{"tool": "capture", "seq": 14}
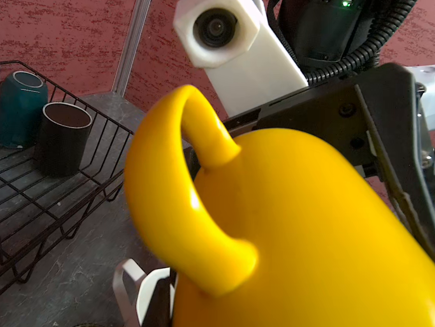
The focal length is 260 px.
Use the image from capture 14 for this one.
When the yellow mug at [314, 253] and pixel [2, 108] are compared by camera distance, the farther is pixel [2, 108].
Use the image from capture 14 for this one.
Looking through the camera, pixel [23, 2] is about 46.4 cm away.
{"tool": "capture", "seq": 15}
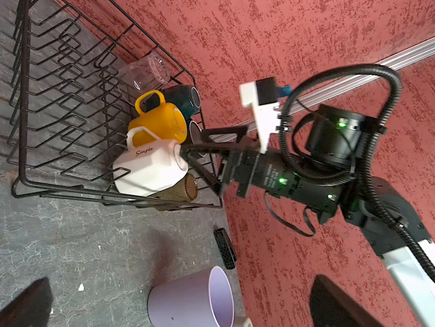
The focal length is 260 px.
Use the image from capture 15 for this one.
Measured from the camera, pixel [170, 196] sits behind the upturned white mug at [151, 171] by 9.1 cm.
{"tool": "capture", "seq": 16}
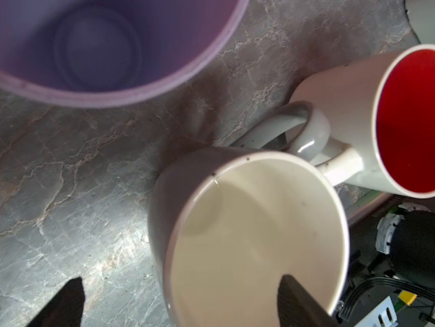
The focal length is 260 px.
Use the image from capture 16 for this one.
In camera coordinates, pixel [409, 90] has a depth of 19.2 cm.
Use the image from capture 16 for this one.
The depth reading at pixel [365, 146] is 16.0 cm.
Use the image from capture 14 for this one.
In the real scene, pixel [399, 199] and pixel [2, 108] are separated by 51.9 cm, point to point.
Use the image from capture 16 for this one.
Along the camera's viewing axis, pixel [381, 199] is 27.9 cm out.
